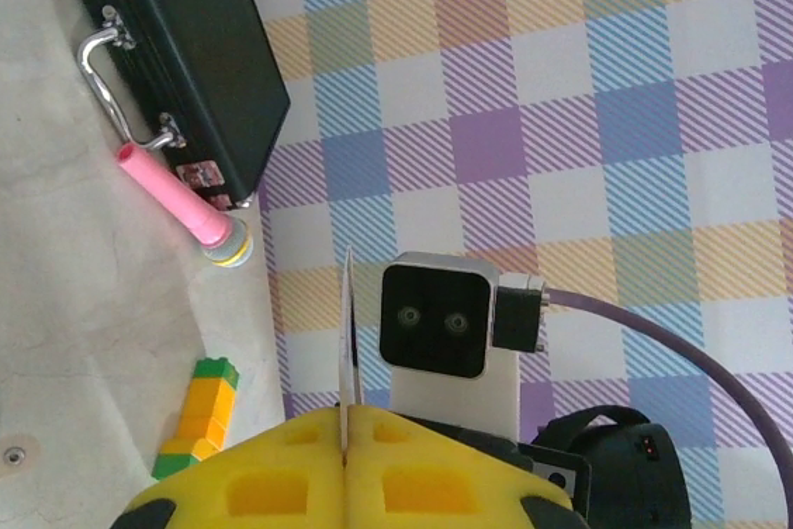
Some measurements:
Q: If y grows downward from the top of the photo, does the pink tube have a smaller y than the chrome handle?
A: no
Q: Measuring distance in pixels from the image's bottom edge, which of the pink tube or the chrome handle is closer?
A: the pink tube
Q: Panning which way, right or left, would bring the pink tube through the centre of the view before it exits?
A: left
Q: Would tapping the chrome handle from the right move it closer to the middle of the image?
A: no
